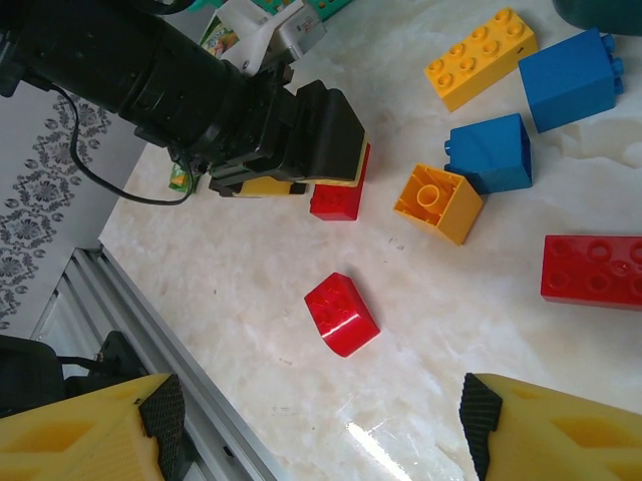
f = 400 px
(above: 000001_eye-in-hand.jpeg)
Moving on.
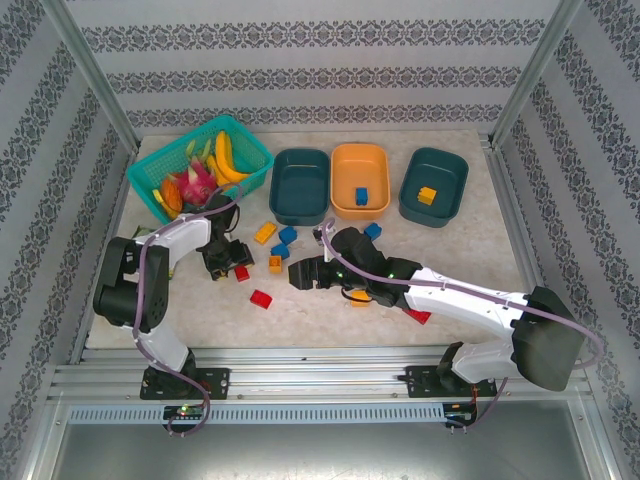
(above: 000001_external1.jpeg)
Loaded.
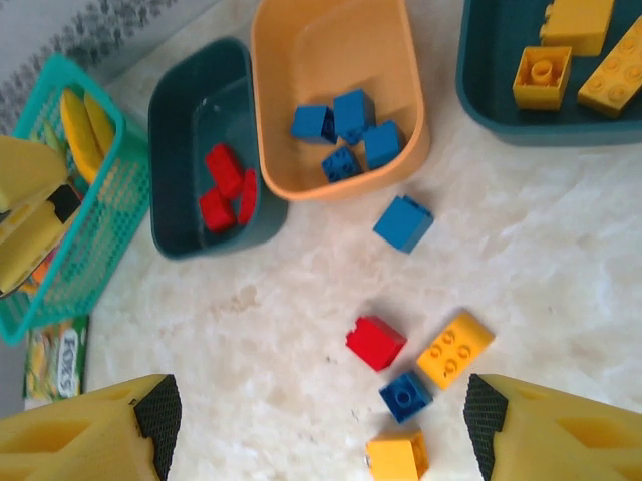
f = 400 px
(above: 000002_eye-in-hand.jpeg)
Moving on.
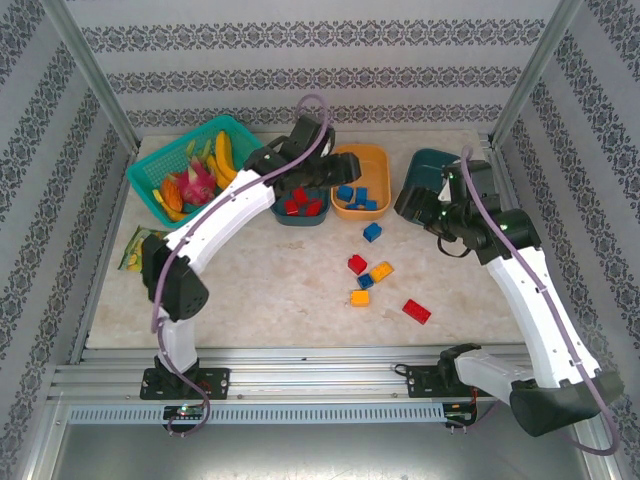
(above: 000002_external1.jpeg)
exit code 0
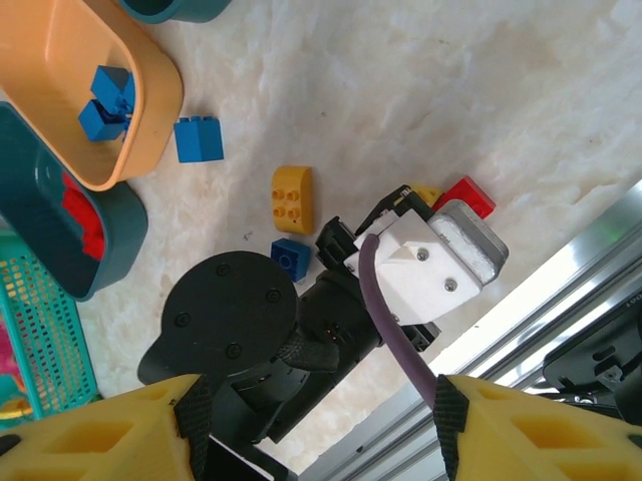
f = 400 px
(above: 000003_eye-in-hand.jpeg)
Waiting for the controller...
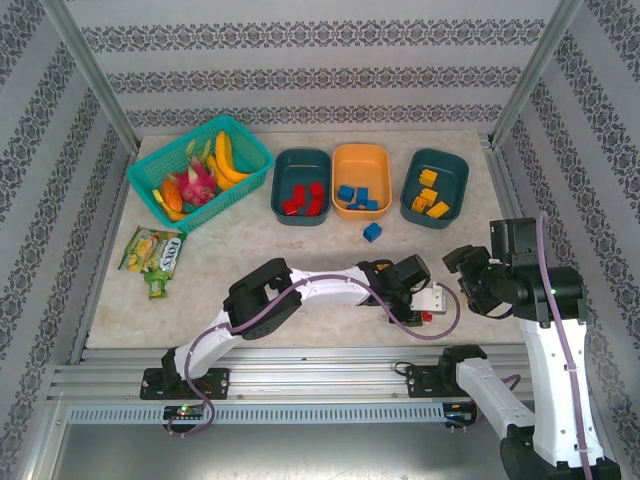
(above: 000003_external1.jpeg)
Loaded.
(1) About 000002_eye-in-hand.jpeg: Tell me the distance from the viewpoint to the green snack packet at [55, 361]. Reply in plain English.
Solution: Maybe 59.8 centimetres.
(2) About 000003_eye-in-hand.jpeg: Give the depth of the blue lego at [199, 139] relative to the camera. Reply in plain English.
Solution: Its depth is about 37.0 centimetres.
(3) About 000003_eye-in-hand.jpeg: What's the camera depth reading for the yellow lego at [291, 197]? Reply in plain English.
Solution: 35.0 centimetres.
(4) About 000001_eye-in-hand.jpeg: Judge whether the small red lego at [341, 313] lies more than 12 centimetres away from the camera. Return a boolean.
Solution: True
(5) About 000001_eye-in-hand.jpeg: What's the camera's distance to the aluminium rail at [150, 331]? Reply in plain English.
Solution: Approximately 42.3 centimetres.
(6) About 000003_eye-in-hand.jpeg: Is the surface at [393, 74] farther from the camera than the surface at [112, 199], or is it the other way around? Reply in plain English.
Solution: The surface at [112, 199] is further away.
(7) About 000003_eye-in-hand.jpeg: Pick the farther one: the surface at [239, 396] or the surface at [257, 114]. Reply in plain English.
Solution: The surface at [257, 114] sits farther back.
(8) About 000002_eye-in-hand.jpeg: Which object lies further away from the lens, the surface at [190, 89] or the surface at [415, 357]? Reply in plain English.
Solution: The surface at [190, 89] is the more distant one.
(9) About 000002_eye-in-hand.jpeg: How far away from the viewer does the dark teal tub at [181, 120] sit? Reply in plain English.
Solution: Estimated at 52.1 centimetres.
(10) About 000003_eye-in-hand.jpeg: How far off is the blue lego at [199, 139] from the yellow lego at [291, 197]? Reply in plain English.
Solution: Looks like 10.7 centimetres.
